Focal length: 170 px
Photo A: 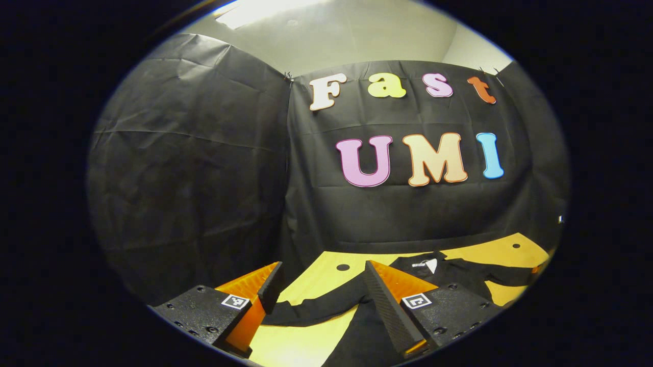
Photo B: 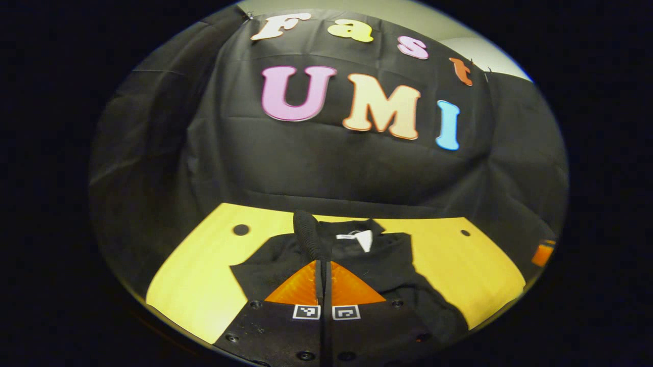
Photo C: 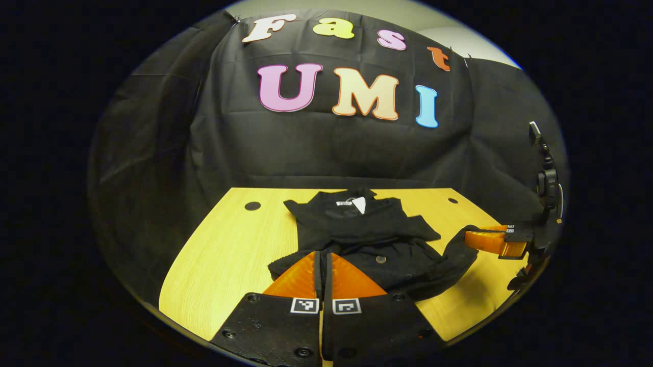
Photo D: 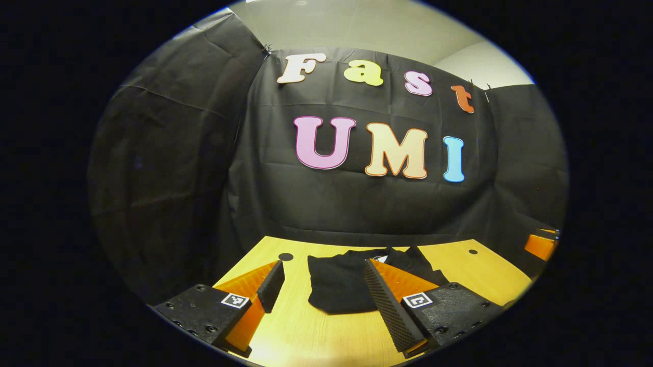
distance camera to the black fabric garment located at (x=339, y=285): 34 centimetres
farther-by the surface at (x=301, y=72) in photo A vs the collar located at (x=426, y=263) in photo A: 61 centimetres
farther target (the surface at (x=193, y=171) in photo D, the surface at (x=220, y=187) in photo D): the surface at (x=220, y=187) in photo D
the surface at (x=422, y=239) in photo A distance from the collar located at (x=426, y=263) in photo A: 30 centimetres
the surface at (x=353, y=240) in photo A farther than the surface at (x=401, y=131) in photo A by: 11 centimetres
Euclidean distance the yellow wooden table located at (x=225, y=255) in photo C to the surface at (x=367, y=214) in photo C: 36 centimetres
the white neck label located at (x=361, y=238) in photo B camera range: 40 centimetres
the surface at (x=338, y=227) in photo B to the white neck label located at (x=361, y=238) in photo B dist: 8 centimetres
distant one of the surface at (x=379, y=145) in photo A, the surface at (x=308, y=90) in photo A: the surface at (x=308, y=90) in photo A
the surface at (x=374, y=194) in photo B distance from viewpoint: 66 centimetres
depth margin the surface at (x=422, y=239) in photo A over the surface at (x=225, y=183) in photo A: 15 centimetres
